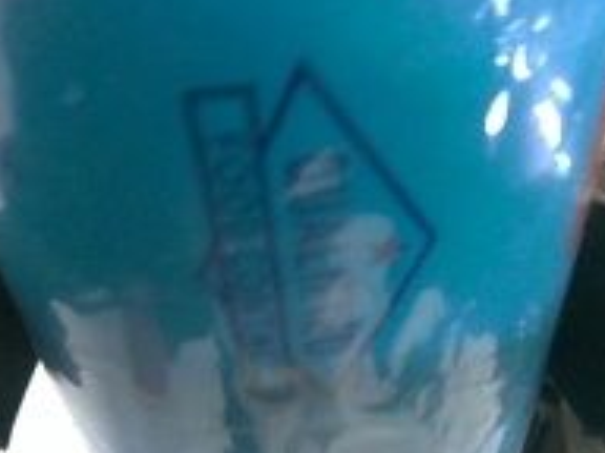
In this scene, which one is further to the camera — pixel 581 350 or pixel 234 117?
pixel 581 350

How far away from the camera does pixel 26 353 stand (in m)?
0.09

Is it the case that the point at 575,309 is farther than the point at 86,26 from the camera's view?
Yes

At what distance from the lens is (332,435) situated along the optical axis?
0.07 m

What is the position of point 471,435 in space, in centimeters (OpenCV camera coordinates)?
(2.0, 2.5, 8.3)

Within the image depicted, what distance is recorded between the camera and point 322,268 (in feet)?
0.20

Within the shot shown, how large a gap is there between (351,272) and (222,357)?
0.051 feet

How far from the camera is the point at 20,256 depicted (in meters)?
0.07

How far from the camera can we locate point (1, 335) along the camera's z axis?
0.08 meters

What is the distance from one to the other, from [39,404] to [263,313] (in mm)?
205

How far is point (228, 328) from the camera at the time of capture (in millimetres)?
64

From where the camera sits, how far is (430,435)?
7.8 cm

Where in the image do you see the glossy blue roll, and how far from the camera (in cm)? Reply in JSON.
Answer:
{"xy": [294, 209], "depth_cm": 5.7}

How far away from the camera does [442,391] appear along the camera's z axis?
0.07m

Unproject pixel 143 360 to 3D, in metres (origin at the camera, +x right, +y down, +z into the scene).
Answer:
(-0.016, 0.014, 0.068)

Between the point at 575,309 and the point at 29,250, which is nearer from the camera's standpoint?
the point at 29,250

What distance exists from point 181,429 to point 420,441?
0.03 m

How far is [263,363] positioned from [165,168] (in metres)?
0.02
